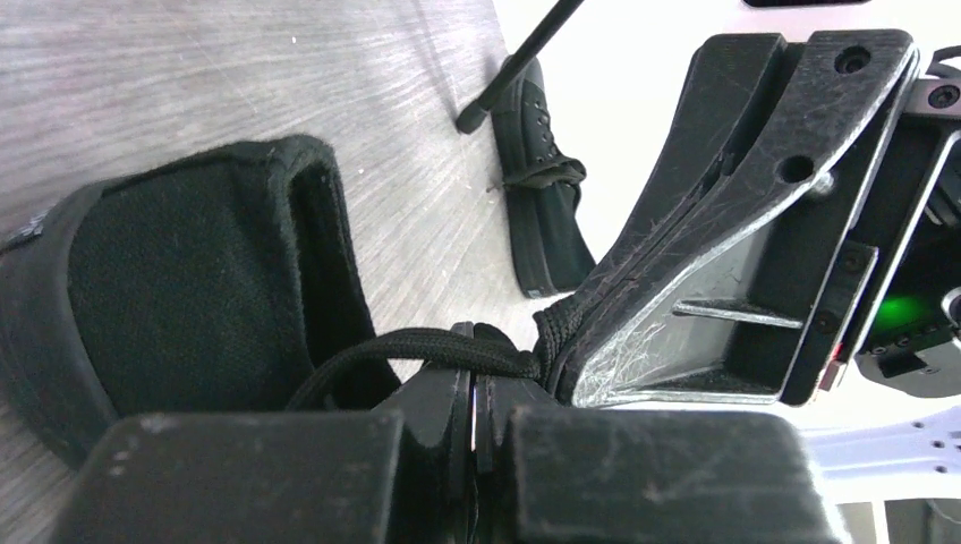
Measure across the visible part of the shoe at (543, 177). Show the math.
Actual span ~ 7.6 cm
Edges: (504, 183), (584, 171)
Span in pixels = sqrt((584 - 504)**2 + (183 - 171)**2) = 81 px
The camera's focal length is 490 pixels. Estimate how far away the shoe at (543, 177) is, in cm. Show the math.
Depth = focal length * actual span / span in pixels = 490 * 7.6 / 81 = 46.0 cm
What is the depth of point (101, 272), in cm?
8.8
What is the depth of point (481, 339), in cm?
12.1
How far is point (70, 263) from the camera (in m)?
0.09
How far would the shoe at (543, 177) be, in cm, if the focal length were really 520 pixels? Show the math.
Depth = focal length * actual span / span in pixels = 520 * 7.6 / 81 = 48.8 cm
